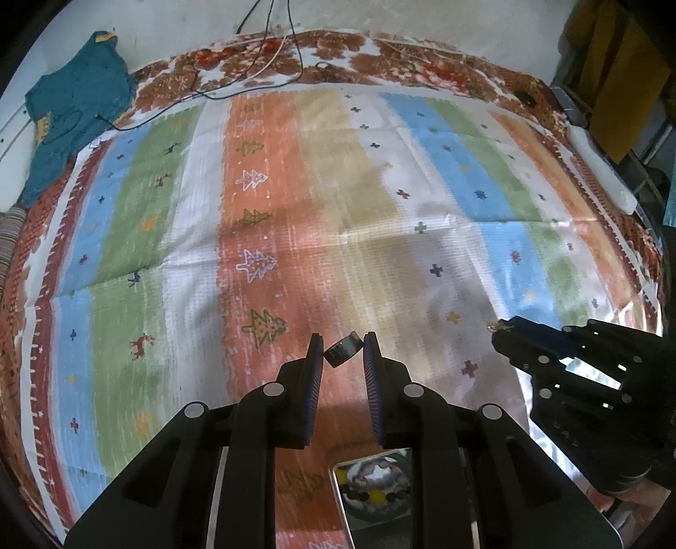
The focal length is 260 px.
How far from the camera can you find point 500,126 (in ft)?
1.662

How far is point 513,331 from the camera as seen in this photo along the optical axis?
5.81 inches

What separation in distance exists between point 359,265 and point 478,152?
1.200 feet

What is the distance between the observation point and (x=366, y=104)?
1.416 ft

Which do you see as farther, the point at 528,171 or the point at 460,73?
the point at 460,73

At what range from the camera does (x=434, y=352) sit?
24.2cm

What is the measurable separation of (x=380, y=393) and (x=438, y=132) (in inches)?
19.63

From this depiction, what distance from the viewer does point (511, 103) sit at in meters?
0.593

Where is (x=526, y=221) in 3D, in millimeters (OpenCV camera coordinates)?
(306, -95, 346)

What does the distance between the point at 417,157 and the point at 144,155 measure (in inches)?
18.50

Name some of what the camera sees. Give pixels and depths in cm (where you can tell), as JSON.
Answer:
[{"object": "striped cloth", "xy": [295, 202], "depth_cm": 30.1}, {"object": "dark ring", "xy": [344, 349]}]

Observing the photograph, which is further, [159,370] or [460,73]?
[460,73]

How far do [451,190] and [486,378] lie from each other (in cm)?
26.1

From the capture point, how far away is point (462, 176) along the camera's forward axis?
14.36 inches

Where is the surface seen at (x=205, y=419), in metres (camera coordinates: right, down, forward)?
(-0.041, 0.042, 0.061)

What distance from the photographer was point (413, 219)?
30.5 cm

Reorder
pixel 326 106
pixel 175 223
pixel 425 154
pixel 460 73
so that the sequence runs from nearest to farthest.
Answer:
pixel 175 223
pixel 425 154
pixel 326 106
pixel 460 73

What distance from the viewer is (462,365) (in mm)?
238
